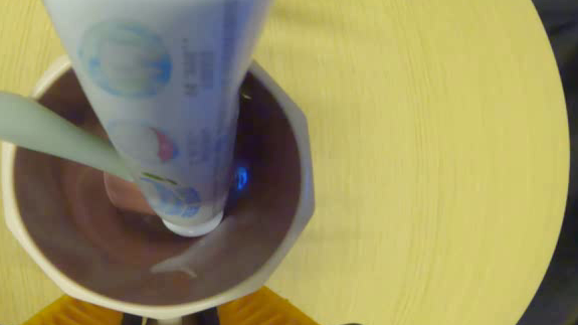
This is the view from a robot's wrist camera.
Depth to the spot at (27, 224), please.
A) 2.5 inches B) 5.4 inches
A)
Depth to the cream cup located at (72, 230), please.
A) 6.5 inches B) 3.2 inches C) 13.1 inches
B)
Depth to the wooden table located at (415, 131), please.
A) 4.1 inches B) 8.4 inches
B)
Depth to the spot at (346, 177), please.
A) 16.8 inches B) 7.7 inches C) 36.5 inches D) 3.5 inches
B)
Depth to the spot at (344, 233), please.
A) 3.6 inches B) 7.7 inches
B)
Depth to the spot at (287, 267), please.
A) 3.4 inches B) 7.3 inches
B)
